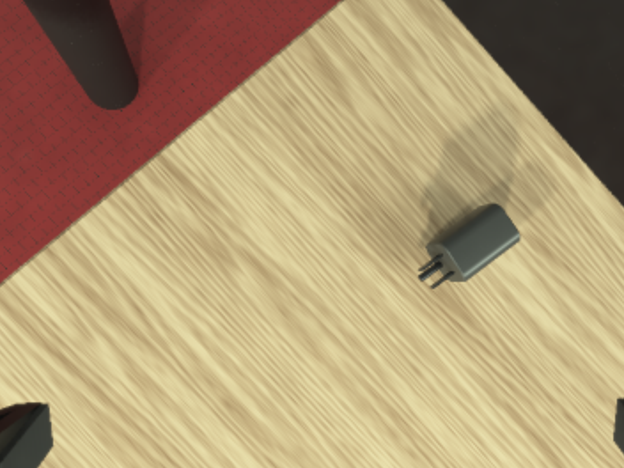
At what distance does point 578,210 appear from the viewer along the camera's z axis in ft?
1.42

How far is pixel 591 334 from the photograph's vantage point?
429 millimetres

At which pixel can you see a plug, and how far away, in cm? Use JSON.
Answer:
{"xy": [470, 245], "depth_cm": 38.3}

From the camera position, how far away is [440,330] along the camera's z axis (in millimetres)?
413

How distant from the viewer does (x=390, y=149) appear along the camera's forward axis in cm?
41.5

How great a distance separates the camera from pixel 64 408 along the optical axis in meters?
0.38

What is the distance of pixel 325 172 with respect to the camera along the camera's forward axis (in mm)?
408
